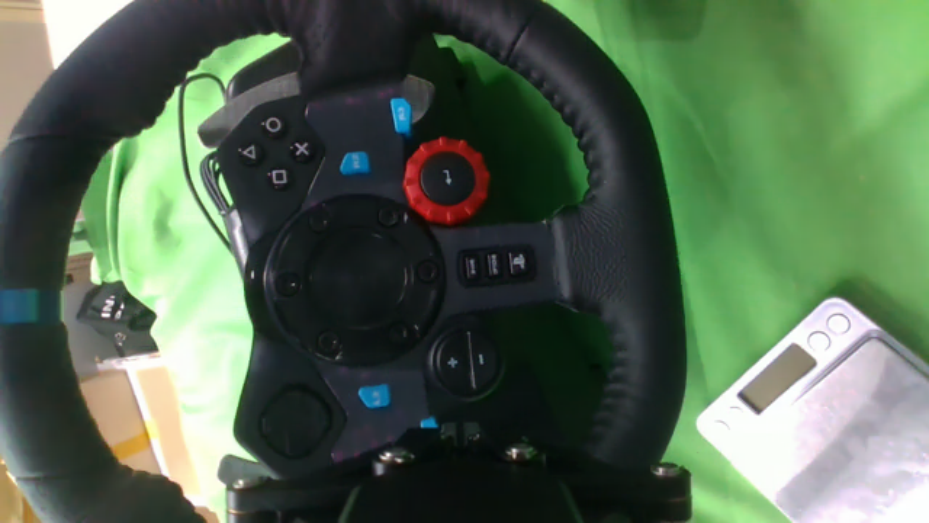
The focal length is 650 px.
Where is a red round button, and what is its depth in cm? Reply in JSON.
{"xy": [446, 182], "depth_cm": 26.7}
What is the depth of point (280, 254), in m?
0.258
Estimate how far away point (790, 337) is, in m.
0.324
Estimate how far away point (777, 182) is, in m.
0.314
